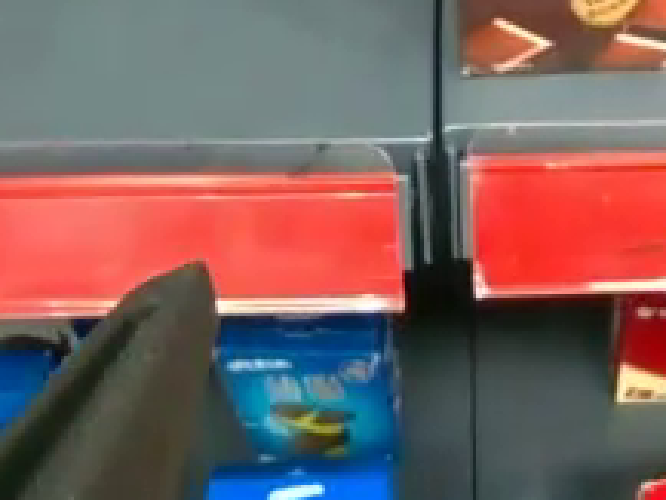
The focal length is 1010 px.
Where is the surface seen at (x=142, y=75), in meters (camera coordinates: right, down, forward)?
(-0.053, -0.051, 0.314)

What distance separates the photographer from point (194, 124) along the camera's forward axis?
0.983ft

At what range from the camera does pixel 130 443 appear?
10.1 centimetres

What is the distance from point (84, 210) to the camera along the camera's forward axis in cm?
30.4

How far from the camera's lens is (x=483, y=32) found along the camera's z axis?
0.29 metres

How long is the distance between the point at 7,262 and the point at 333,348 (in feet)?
0.94

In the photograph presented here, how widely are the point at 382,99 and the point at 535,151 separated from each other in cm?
4.7

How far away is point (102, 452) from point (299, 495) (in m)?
0.45

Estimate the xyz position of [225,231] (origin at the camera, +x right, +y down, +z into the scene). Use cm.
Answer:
(-2.9, -0.5, 30.2)

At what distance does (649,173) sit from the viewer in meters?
0.28

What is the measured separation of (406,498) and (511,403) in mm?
101

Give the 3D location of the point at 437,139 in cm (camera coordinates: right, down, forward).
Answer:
(3.2, -3.2, 29.3)

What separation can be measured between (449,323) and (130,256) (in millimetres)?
457

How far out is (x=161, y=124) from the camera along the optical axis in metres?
0.30

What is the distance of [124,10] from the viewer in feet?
1.09

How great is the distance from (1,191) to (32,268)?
0.080 feet

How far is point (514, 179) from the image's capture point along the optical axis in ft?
0.95

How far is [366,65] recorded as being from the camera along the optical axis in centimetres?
30.8
